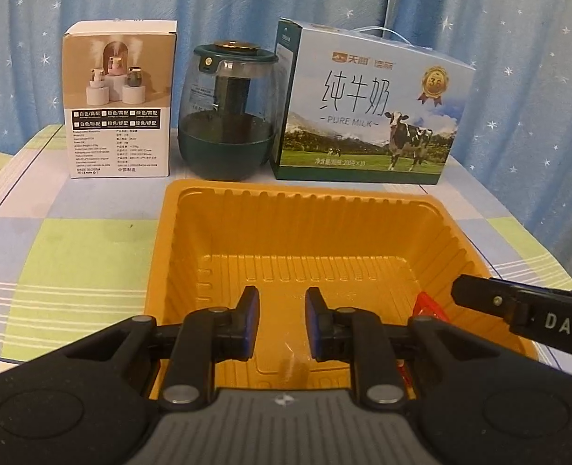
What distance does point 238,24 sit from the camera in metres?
0.607

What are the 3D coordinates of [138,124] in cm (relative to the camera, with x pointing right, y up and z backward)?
(-17.5, 12.6, -37.3)

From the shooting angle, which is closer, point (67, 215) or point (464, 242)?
point (464, 242)

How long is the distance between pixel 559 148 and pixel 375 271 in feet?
2.295

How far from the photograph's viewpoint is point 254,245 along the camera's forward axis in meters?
0.327

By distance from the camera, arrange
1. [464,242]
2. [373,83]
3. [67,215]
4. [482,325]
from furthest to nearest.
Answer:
[373,83] > [67,215] > [464,242] > [482,325]

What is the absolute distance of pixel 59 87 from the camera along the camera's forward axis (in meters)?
0.668

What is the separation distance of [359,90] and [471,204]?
26.8cm

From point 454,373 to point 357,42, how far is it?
1.325 ft

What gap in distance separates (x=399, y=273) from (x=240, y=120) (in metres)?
0.256

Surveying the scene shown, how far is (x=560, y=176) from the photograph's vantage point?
0.744 m

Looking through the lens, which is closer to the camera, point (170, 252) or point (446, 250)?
point (170, 252)

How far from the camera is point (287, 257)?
13.36 inches

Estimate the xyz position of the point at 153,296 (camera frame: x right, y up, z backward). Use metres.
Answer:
(-0.081, -0.040, -0.201)

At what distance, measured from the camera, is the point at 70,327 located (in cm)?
23.4

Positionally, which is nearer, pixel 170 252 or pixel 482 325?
pixel 170 252

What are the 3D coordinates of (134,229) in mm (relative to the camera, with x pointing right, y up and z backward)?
(-157, 1, -338)

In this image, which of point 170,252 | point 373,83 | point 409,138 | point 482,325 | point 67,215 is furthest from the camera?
point 409,138

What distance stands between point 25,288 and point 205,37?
0.579 m

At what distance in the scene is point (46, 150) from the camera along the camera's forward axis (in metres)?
0.426

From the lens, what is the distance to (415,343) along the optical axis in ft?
0.291

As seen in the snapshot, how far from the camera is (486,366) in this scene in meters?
0.064

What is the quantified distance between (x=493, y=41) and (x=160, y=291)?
2.452 ft
